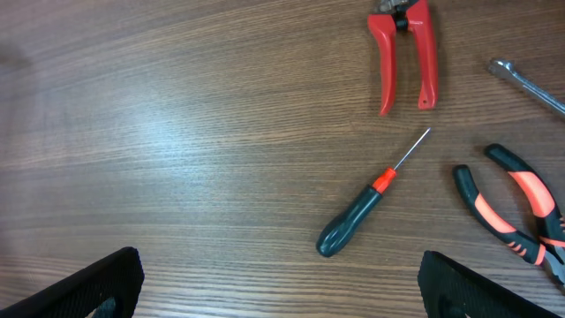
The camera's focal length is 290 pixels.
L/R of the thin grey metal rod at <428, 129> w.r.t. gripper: right
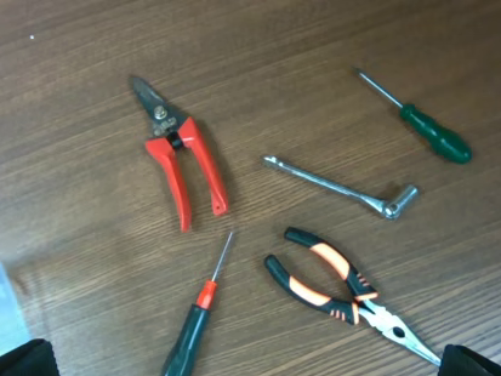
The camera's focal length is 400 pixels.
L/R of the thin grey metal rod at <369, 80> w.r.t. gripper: right
